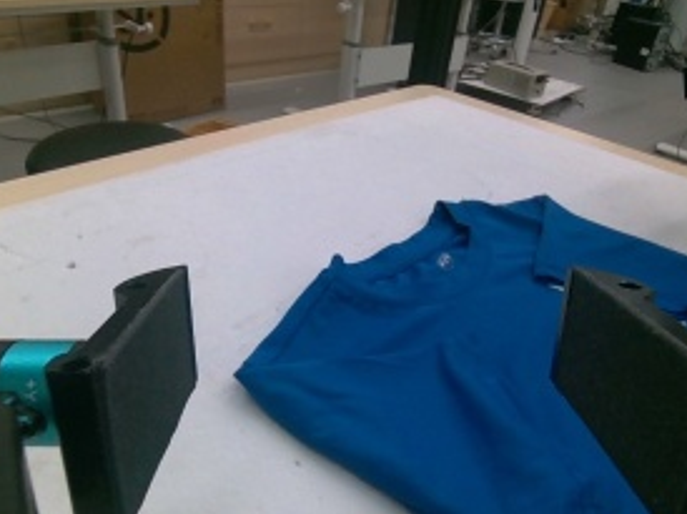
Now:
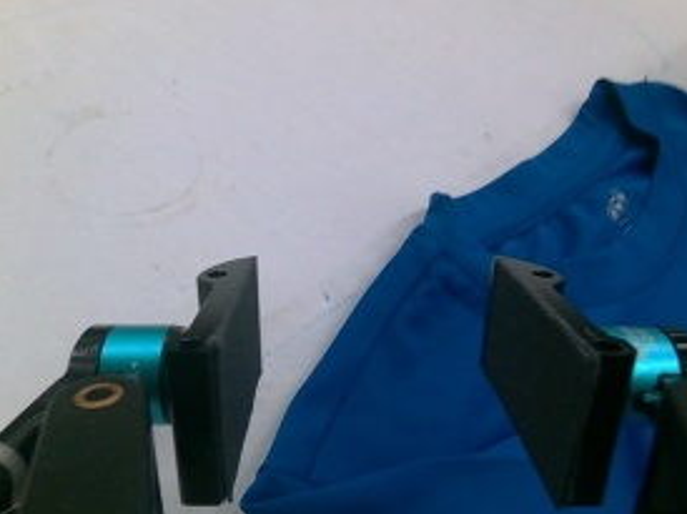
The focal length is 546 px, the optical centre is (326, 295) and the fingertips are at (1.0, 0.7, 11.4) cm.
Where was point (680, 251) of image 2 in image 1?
[483, 280]
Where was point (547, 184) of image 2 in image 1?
[405, 254]
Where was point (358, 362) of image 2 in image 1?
[292, 329]
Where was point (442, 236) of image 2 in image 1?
[335, 272]
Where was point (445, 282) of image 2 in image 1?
[338, 293]
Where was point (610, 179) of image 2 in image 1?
[444, 250]
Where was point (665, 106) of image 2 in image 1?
[477, 212]
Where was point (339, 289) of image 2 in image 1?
[283, 305]
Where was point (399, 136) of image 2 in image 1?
[319, 238]
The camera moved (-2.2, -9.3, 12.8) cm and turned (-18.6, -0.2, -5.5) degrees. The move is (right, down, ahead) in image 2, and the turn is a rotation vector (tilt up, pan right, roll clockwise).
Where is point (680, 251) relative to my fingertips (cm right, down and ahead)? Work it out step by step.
In image 1: (483, 280)
Lens distortion: small
Corrected for the turn = (483, 280) rotated by (18.6, 0.2, 5.5) degrees = (504, 111)
Shift in x = 504 - 680 = -176 px
Pixels from centre = 504 - 326 = 178 px
Depth = (focal length · move right - pixels from centre · move ahead) / shift = (546 · (-2.2) - 178 · 12.8) / (-176) = (-1201.2 - 2278.4) / (-176) = -3479.6 / (-176) = 19.8 cm
Right of the camera ≈ 13.0 cm
Down from the camera ≈ -1.6 cm
From the fingertips = (right, down, depth) - fingertips = (13.0, -1.6, 19.8) - (1.0, 0.7, 11.4) = (12.0, -2.3, 8.4) cm
Is that point where the fingertips would close? no
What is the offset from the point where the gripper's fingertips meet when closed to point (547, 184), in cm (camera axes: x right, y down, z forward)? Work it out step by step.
In image 1: (405, 254)
Lens distortion: small
Corrected for the turn = (405, 254) rotated by (18.6, 0.2, 5.5) degrees = (426, 74)
Shift in x = 426 - 547 = -121 px
Pixels from centre = 426 - 326 = 100 px
Depth = (focal length · move right - pixels from centre · move ahead) / shift = (546 · (-2.2) - 100 · 12.8) / (-121) = (-1201.2 - 1280) / (-121) = -2481.2 / (-121) = 20.5 cm
Right of the camera = (x - centre x) · depth / focal length = (547 - 326) · 20.5 / 546 = 8.3 cm
Down from the camera = (y - centre y) · depth / focal length = (184 - 295) · 20.5 / 546 = -4.2 cm
From the fingertips = (right, down, depth) - fingertips = (8.3, -4.2, 20.5) - (1.0, 0.7, 11.4) = (7.3, -4.9, 9.1) cm
Is that point where the fingertips would close? no
